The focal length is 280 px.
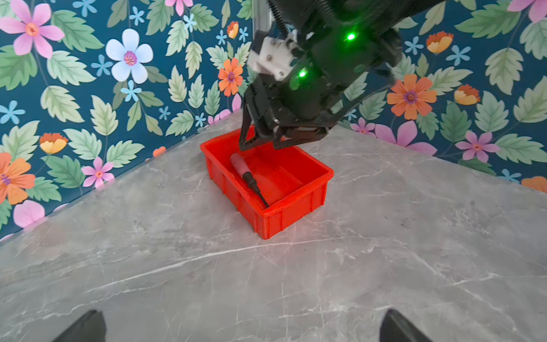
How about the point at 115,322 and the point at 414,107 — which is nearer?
the point at 115,322

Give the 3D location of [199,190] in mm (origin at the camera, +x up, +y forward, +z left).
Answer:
(-32, 474, 132)

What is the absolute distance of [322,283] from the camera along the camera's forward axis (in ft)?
1.14

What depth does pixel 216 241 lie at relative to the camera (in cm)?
39.4

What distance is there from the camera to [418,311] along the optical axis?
0.33m

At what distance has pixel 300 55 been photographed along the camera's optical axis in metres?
0.29

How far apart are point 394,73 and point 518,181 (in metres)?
0.28

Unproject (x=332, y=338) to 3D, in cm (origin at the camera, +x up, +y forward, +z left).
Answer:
(-16.3, 30.1, -6.0)

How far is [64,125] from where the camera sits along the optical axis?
432 mm

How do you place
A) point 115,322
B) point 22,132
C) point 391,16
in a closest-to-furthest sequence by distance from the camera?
point 391,16
point 115,322
point 22,132

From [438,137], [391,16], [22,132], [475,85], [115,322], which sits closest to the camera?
[391,16]

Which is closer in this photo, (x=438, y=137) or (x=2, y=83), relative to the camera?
(x=2, y=83)

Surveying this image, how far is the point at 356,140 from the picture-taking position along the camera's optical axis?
0.59m

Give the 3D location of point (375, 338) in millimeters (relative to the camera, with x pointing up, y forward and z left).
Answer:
(-161, 302, -103)

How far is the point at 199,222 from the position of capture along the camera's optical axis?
419mm

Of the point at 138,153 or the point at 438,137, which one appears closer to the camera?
the point at 138,153

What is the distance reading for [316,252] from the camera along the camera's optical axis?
1.257ft

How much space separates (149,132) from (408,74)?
536mm

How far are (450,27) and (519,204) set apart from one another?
28.9 cm

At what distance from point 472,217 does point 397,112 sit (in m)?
0.26

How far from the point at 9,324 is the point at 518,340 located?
551 mm

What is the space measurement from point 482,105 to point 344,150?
0.800 ft

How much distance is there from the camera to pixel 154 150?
1.926 feet
